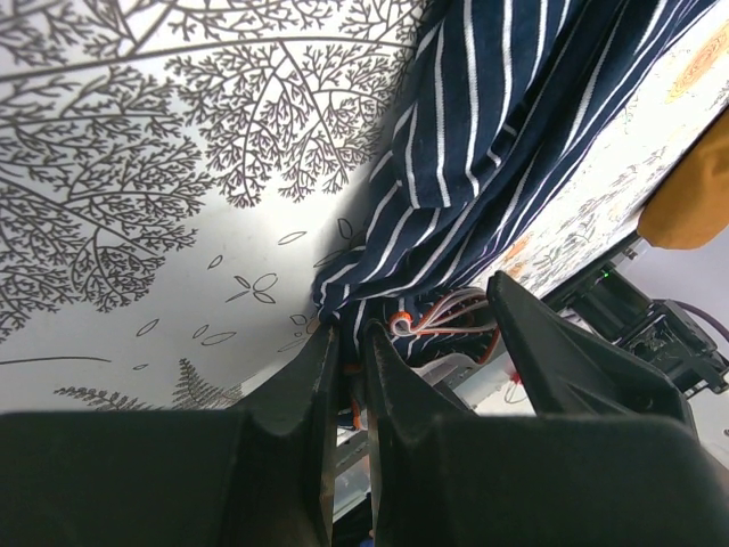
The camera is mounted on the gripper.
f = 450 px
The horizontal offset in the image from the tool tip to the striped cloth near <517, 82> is 3 cm to the right.
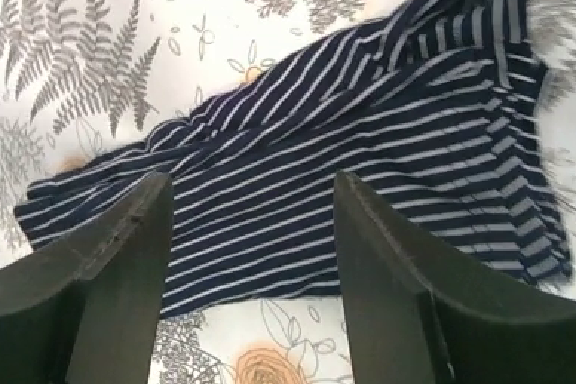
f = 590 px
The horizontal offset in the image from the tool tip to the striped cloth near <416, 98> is 6 cm to the right.
